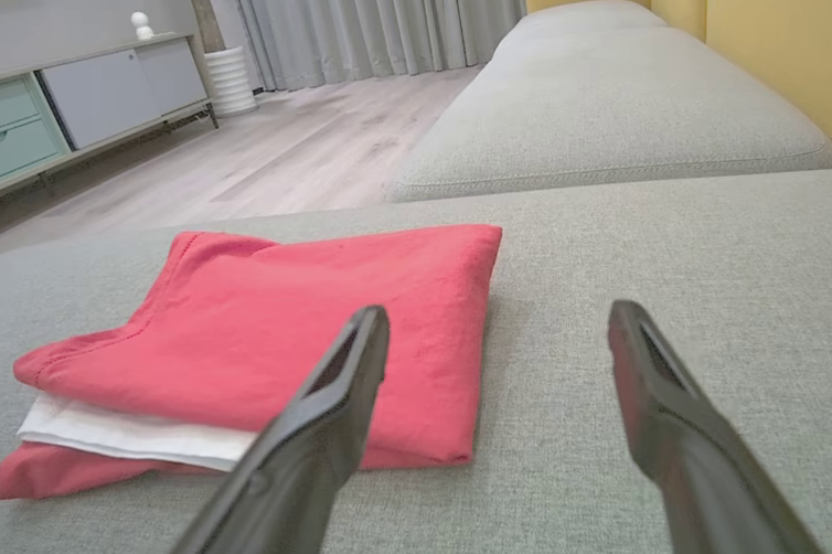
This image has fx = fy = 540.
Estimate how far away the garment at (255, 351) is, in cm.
25.3
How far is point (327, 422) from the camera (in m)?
0.077
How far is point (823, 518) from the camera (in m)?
0.177
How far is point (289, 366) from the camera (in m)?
0.228
